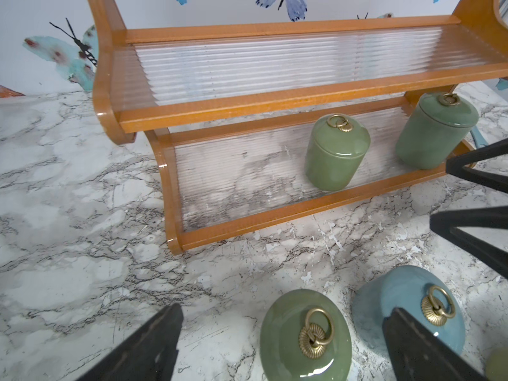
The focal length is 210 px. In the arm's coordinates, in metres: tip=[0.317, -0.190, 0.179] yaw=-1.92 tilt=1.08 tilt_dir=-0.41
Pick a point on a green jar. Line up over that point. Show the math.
Green jar: at (305, 333)
Where the gripper would land: (268, 331)
Offset right in the image ≈ 0.028 m
Offset up in the image ≈ -0.001 m
Image right, in the arm's axes = (cos(yaw), sin(yaw)) = (cos(-1.92), sin(-1.92)) = (-0.342, -0.940)
Image up, in the arm's axes = (-sin(yaw), cos(yaw)) = (0.940, -0.342)
Move = offset right * image right + offset up * image up = 0.028 * (-0.342, -0.940) + (-0.001) * (0.940, -0.342) = (-0.011, -0.026) m
New position = tip + move = (0.317, -0.190) + (-0.011, -0.026) = (0.306, -0.216) m
Length of the move = sqrt((-0.011)^2 + (-0.026)^2) = 0.028 m
Lined up before moving (within 0.02 m)? 0.028 >= 0.02, so no
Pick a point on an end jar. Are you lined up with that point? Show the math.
End jar: at (434, 131)
Where the gripper would land: (268, 331)
Offset right in the image ≈ 0.224 m
Offset up in the image ≈ 0.225 m
Image right, in the arm's axes = (cos(yaw), sin(yaw)) = (cos(-1.92), sin(-1.92)) = (-0.342, -0.940)
Image up, in the arm's axes = (-sin(yaw), cos(yaw)) = (0.940, -0.342)
Move = offset right * image right + offset up * image up = 0.224 * (-0.342, -0.940) + 0.225 * (0.940, -0.342) = (0.135, -0.288) m
New position = tip + move = (0.317, -0.190) + (0.135, -0.288) = (0.452, -0.478) m
Length of the move = sqrt(0.135^2 + (-0.288)^2) = 0.318 m
Lined up (within 0.02 m)? 0.318 >= 0.02, so no
